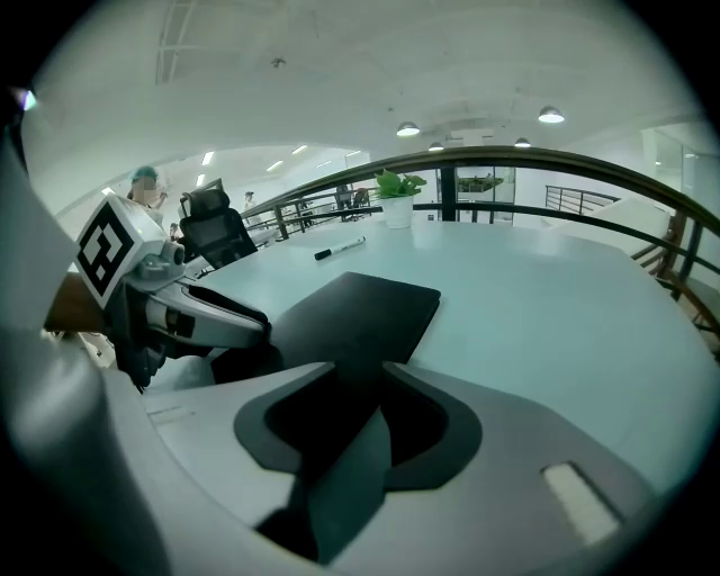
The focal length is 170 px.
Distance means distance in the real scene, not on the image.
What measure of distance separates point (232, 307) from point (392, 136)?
20.539 ft

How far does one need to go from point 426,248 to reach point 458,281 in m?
0.14

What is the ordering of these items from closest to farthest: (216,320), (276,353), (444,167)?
(216,320) < (276,353) < (444,167)

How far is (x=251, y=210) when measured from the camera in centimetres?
169.9

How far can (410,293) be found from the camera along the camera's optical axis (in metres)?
0.16

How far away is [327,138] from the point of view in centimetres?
311.1

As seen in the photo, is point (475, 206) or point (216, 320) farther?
point (475, 206)

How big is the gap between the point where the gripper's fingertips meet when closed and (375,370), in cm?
2.1

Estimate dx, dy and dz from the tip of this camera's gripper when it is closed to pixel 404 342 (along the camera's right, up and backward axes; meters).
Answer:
(0.044, 0.001, -0.030)

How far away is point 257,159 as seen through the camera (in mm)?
4527

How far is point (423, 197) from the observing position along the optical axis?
6.84 metres

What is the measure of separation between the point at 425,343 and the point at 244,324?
16.0cm

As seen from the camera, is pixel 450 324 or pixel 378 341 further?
pixel 450 324

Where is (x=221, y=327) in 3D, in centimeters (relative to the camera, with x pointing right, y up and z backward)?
(-11.2, -3.8, -11.2)

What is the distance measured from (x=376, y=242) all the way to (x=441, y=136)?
268.23 inches

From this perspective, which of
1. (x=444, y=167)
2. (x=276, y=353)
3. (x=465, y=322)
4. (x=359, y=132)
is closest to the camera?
(x=276, y=353)

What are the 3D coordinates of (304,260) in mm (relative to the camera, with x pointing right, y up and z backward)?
(-140, 52, -410)

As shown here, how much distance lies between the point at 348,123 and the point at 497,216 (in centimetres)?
657.1

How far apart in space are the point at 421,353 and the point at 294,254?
0.44m

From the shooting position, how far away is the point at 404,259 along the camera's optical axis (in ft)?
1.03

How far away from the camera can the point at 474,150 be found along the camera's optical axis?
1.564 feet

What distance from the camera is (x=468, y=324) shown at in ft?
0.50

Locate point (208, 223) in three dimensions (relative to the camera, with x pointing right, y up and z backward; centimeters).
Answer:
(-96.1, 36.6, -83.5)

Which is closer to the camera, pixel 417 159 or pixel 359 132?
pixel 417 159

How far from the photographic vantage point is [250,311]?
0.18 metres

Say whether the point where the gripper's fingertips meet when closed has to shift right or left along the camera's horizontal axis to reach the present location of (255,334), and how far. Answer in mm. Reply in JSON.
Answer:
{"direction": "left", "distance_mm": 88}
